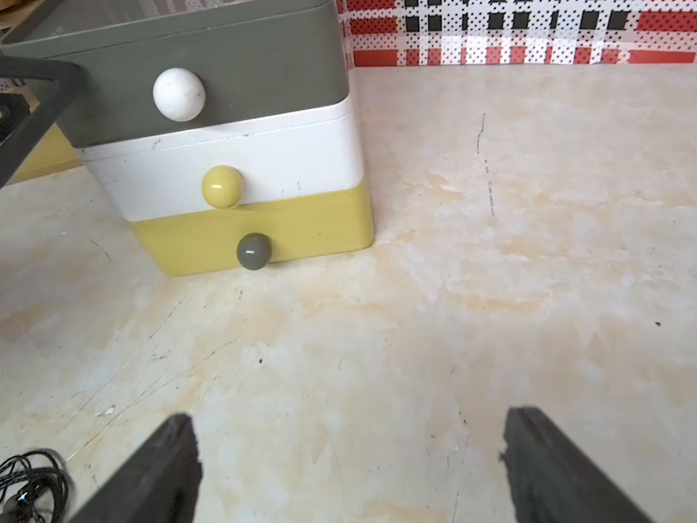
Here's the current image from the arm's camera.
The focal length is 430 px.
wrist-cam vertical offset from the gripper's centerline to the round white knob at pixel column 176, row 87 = 31 millimeters up
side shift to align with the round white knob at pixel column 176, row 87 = 103 millimeters left
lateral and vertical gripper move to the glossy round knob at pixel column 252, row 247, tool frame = 80 millimeters left, 99 millimeters down
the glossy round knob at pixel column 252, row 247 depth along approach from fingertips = 232 millimeters
